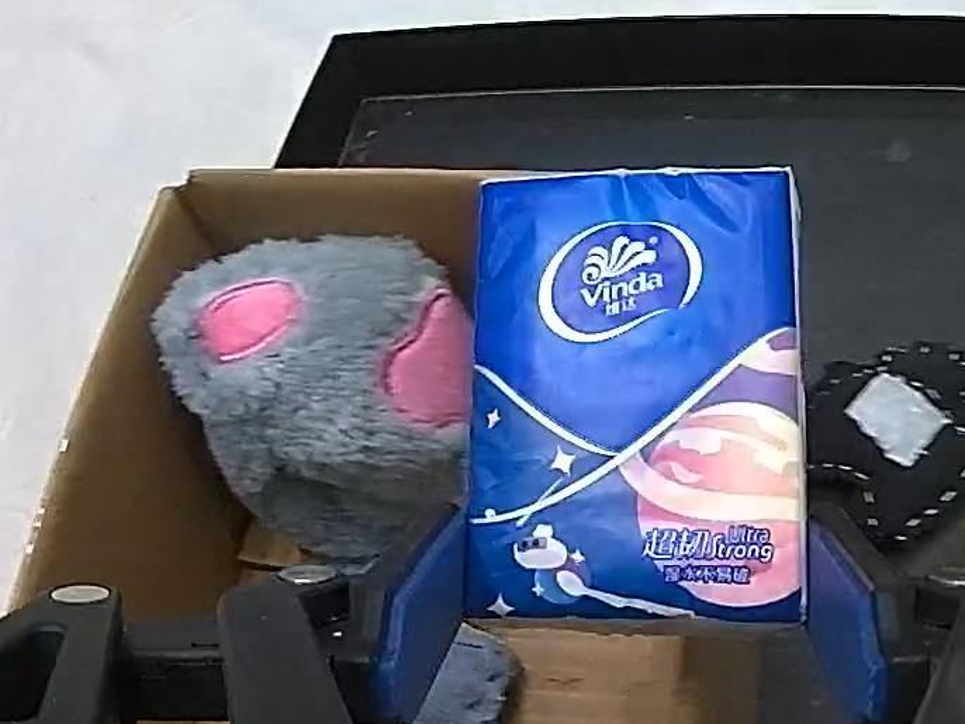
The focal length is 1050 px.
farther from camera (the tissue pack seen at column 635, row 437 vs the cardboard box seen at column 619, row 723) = cardboard box
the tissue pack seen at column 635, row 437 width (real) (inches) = 1.8
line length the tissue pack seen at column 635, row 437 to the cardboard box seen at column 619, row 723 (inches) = 6.3
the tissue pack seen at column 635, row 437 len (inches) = 2.5
